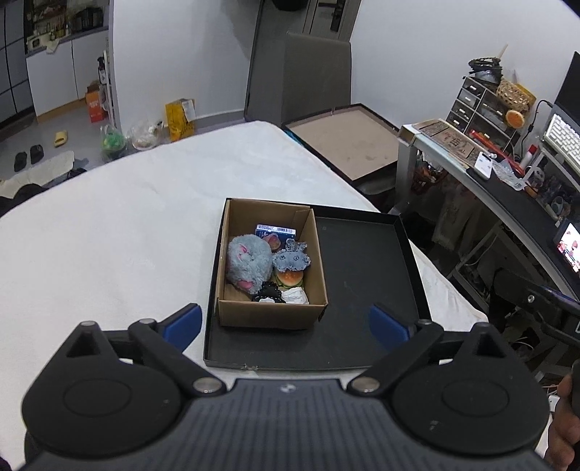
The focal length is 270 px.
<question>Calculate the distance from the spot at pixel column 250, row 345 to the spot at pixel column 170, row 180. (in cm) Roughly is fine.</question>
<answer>~43cm</answer>
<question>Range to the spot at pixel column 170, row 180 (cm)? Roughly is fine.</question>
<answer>~60cm</answer>
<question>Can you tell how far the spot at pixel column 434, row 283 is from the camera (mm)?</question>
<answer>~516mm</answer>
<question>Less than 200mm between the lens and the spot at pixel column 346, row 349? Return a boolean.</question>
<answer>false</answer>
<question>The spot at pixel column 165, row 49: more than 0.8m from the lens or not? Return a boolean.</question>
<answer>true</answer>
